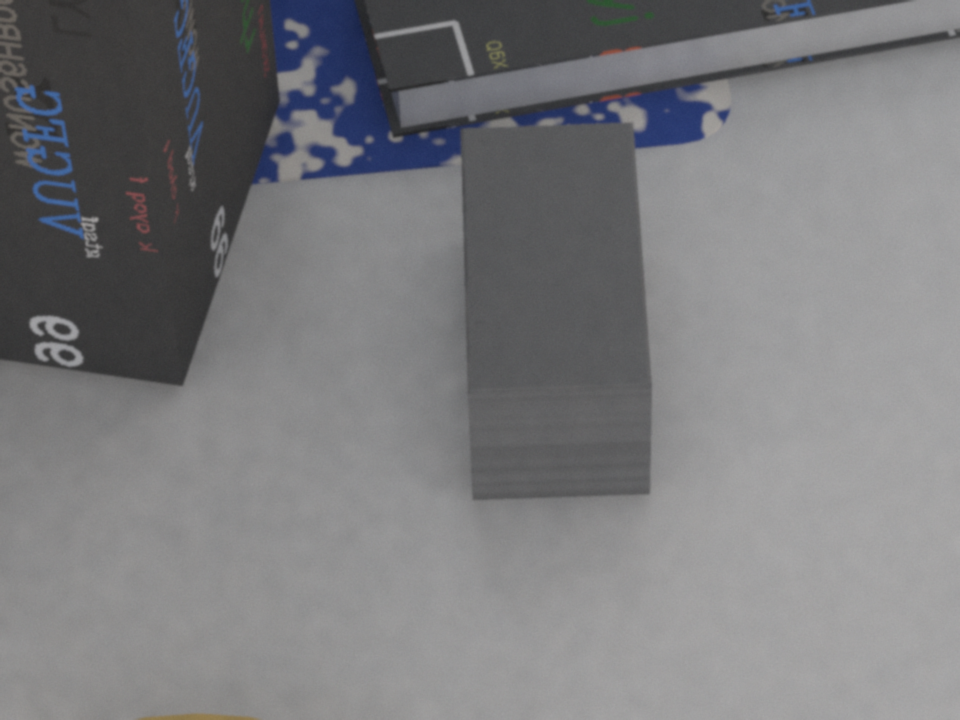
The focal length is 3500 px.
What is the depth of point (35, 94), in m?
0.60
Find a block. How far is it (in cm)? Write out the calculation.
Pixel: (555, 312)
Opposite edges: (550, 125), (563, 496)
Apparent span = √((563 - 550)² + (496 - 125)²) = 371 px
Real span ≈ 7.0 cm
Depth = focal length × real span / apparent span = 3500 × 7.0 / 371 = 66.0 cm
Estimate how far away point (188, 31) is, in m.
0.62
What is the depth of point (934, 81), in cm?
69.8
